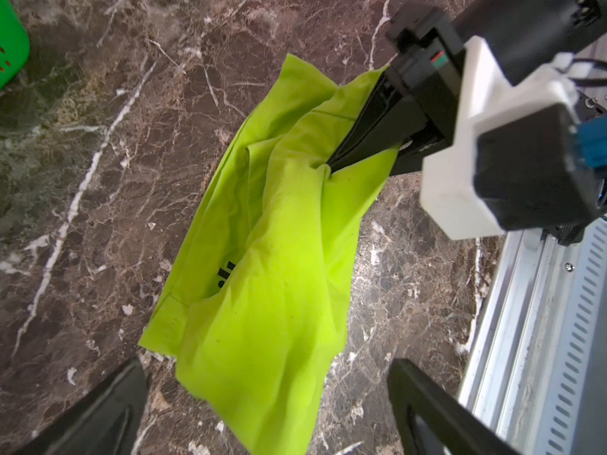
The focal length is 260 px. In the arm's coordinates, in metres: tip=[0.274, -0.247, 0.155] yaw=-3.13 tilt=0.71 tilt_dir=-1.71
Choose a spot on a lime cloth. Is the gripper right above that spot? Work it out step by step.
Lime cloth: pixel (254, 337)
Where the gripper would land: (262, 353)
Error right in the image ≈ -0.004 m
Error up in the image ≈ 0.007 m
Image right, in the arm's axes = (cos(yaw), sin(yaw)) = (cos(-3.13), sin(-3.13)) = (-1.000, -0.012)
Image up, in the arm's axes = (-sin(yaw), cos(yaw)) = (0.012, -1.000)
Move = error right × image right + error up × image up = -0.004 × (-1.000, -0.012) + 0.007 × (0.012, -1.000) = (0.004, -0.007) m
New position = tip + move = (0.274, -0.247) + (0.004, -0.007) = (0.278, -0.254) m
Length of the move = √(0.004² + (-0.007)²) = 0.008 m
Lined up (within 0.02 m)? 0.008 < 0.02, so yes
